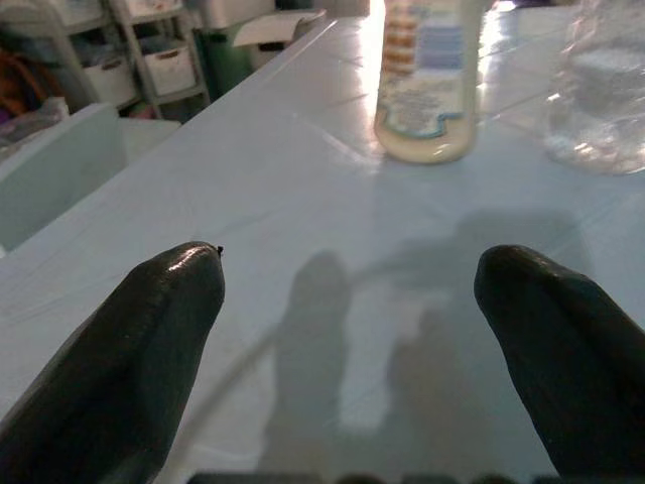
From where the picture was taken, point (x=551, y=406) is about 0.07 m away.
From where the picture was taken, point (x=547, y=367) is about 0.08 m away.
From where the picture was taken, point (x=626, y=196) is about 0.22 m away.
From where the picture was taken, point (x=573, y=277) is about 0.08 m away.
From where the picture was taken, point (x=570, y=239) is about 0.20 m away.
From where the picture was taken, point (x=367, y=422) is about 0.13 m away.
